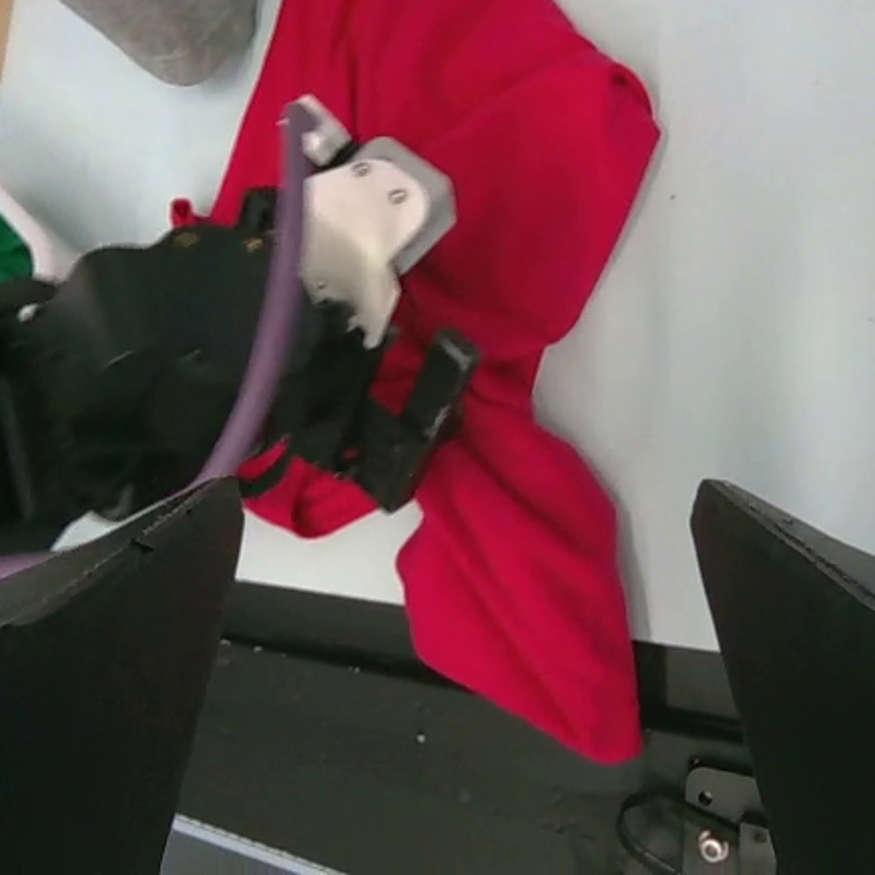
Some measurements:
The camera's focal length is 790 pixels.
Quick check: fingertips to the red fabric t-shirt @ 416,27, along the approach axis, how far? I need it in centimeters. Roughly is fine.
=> 37
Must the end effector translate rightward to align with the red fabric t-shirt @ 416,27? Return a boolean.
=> False
